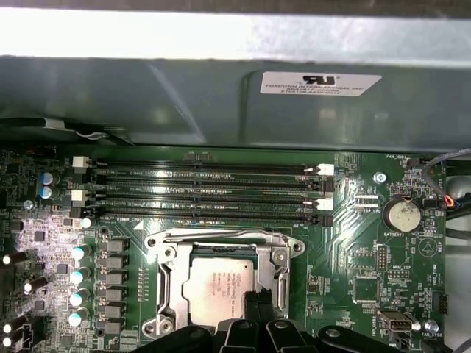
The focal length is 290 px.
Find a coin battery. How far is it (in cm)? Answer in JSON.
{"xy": [404, 215], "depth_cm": 18.1}
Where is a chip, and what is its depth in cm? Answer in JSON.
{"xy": [217, 285], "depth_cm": 18.0}
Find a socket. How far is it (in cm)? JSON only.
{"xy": [221, 254], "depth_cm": 18.4}
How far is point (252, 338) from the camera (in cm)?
9.9
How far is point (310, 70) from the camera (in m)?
0.071
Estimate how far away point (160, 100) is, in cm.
10.4
